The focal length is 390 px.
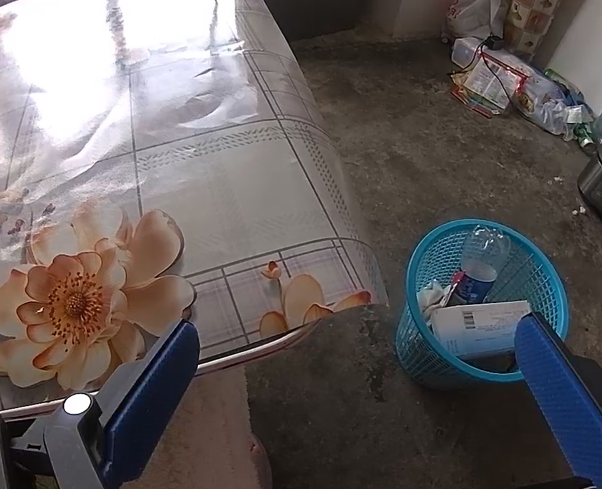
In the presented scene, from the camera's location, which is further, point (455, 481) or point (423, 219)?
point (423, 219)

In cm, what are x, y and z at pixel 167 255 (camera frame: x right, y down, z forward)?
(-6.7, 0.6, 18.7)

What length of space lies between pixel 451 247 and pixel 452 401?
11.05 inches

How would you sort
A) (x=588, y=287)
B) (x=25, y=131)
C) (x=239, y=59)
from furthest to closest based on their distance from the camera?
(x=588, y=287), (x=239, y=59), (x=25, y=131)

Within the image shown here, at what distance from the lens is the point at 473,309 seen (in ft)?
1.654

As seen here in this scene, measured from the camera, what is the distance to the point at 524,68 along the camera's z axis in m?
1.096

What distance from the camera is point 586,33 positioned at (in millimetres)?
1046

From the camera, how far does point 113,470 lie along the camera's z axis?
0.060 meters

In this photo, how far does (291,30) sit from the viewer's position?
1180 mm

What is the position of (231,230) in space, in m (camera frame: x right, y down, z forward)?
(-0.035, -0.007, 0.199)

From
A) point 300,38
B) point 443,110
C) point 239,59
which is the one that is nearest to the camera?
point 239,59

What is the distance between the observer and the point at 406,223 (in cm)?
81.6

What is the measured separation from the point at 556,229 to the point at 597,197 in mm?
177

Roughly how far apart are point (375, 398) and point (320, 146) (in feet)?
1.632

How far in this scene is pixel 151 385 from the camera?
0.086 m

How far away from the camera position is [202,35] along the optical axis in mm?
318

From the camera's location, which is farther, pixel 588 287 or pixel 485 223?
pixel 588 287

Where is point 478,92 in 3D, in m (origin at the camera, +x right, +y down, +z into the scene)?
(0.562, -0.489, 1.098)

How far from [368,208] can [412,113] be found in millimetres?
397

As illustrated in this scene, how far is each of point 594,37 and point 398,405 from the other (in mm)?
1478

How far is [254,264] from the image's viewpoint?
189 millimetres

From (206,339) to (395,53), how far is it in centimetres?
134.6

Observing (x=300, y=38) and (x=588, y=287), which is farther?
(x=300, y=38)
